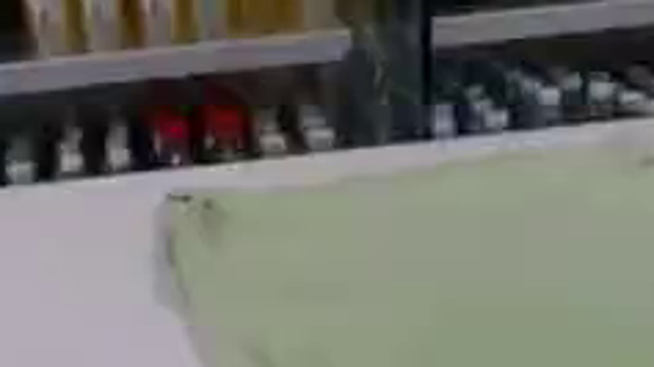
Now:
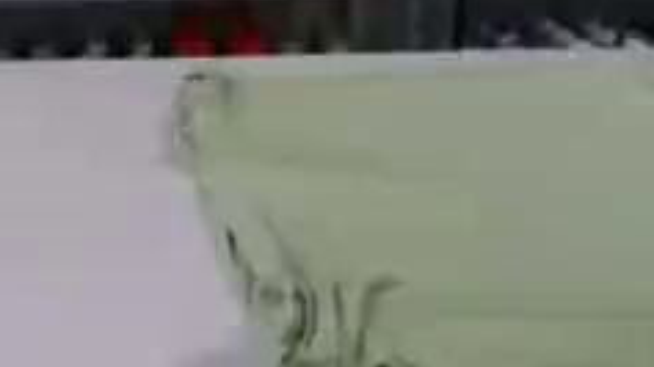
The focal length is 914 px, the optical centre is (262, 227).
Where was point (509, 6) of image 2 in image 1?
[474, 60]
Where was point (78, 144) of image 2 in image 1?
[66, 280]
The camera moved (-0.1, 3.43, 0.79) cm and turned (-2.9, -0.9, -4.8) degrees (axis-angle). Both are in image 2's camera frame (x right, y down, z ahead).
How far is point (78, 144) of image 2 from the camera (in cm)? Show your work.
In image 1: (66, 280)
Lens distortion: small
With the camera's turn undone = (66, 280) rotated by (2.9, 0.9, 4.8) degrees = (79, 218)
Disparity in y = 218 − 144 = 74 px
Pixels from centre = 218 − 227 = -9 px
Depth = (focal length × move down − pixels from centre × move ahead) ÷ disparity = (914 × 3.43 − (-9) × 0.79) ÷ 74 = (3135.02 − (-7.11)) ÷ 74 = 3142.13 ÷ 74 = 42.5 cm
